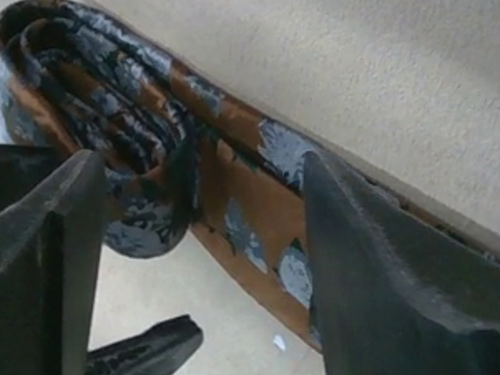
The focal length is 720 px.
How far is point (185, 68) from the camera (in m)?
0.243
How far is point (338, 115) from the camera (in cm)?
20.6
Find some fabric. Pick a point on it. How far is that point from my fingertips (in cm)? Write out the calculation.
Where the fingertips would meet: at (203, 164), depth: about 15.0 cm
Fabric: at (97, 93), depth: about 25.2 cm
Ahead = object depth - fingertip depth = 25.2 - 15.0 = 10.2 cm
Right of the fingertips: about -3.8 cm
Down from the fingertips: about -1.4 cm
Straight-line distance = sqrt(ahead^2 + right^2 + down^2) = sqrt(10.2^2 + (-3.8)^2 + (-1.4)^2) = 11.0 cm
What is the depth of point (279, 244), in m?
0.219
